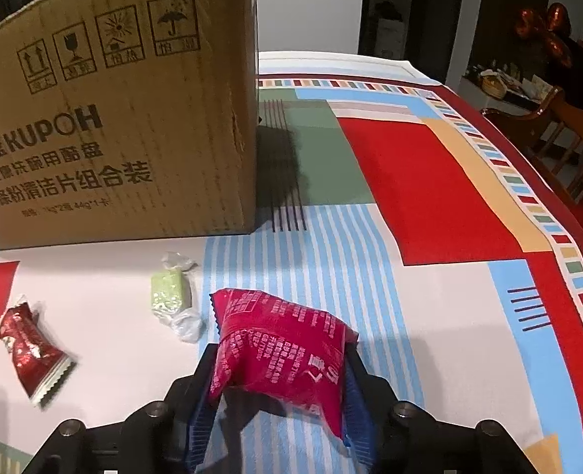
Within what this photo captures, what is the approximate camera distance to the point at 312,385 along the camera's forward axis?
0.090 meters

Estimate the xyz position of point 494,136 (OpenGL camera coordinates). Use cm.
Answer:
(24.5, 12.9, -30.1)

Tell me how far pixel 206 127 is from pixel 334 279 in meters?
0.096

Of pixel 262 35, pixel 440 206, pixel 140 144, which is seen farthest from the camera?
pixel 262 35

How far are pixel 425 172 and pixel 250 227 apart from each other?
153 millimetres

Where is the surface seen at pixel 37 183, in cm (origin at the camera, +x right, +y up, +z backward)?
(-14.1, 3.4, -12.7)

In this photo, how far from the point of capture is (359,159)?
9.35 inches

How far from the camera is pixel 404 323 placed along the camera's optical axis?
14.0 cm

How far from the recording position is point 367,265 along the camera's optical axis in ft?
0.536

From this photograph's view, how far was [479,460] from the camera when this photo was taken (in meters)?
0.051

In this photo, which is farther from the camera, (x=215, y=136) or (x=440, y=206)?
(x=440, y=206)

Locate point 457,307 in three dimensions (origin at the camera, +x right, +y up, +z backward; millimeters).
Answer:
(90, -36, -146)

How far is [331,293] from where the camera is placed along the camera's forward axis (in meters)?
0.151

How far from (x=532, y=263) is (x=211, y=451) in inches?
8.91

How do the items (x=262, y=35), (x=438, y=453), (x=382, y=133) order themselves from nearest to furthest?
(x=438, y=453), (x=382, y=133), (x=262, y=35)

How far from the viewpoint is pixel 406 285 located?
6.11 inches

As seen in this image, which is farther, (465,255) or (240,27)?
(465,255)

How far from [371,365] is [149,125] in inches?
5.63

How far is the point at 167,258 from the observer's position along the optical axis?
0.497ft

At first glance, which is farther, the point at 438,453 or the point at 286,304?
the point at 286,304

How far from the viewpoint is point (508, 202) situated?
213 millimetres

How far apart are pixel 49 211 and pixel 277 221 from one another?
0.143 meters

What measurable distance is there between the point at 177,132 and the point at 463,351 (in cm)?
16.9
